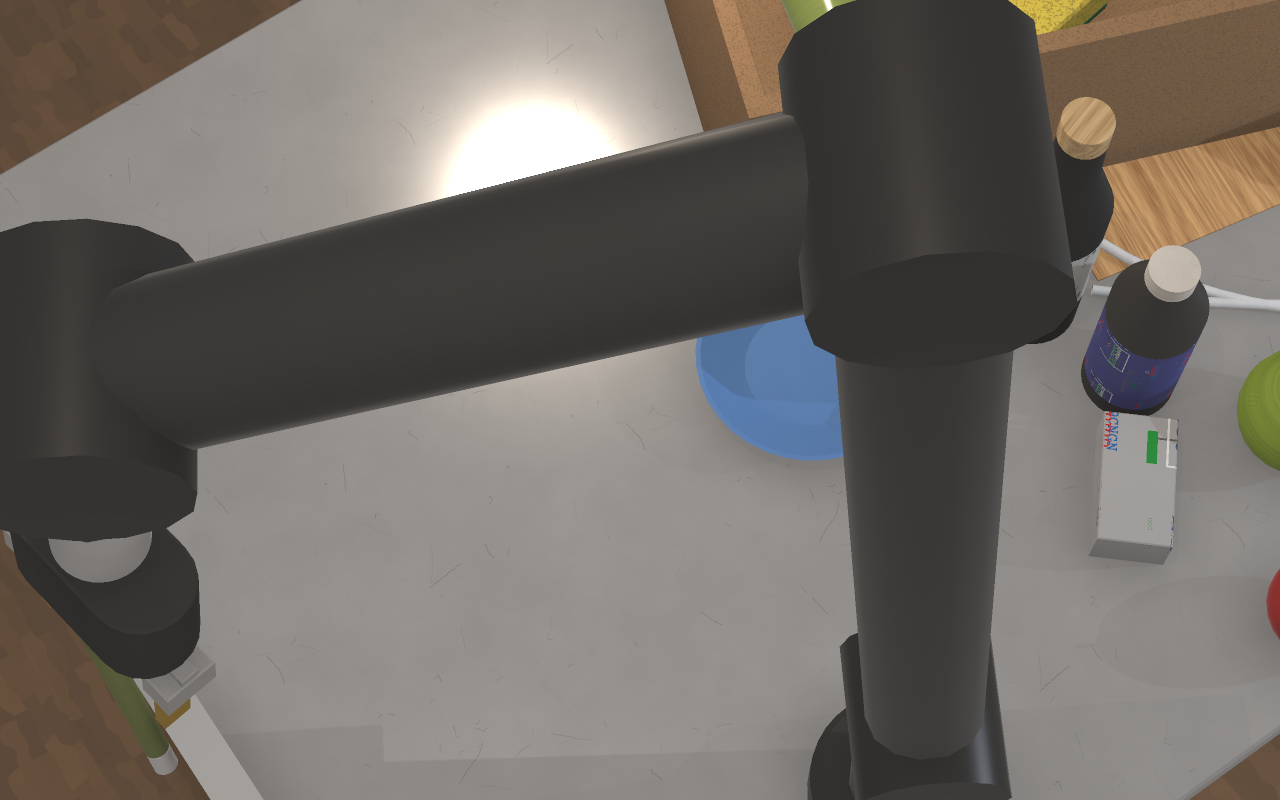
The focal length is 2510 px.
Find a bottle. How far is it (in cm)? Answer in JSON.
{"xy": [1146, 333], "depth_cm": 145.7}
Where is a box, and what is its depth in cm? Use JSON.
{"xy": [1134, 488], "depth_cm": 150.6}
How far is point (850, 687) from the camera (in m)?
1.320
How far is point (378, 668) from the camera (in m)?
1.497
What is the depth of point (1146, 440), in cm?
151.8
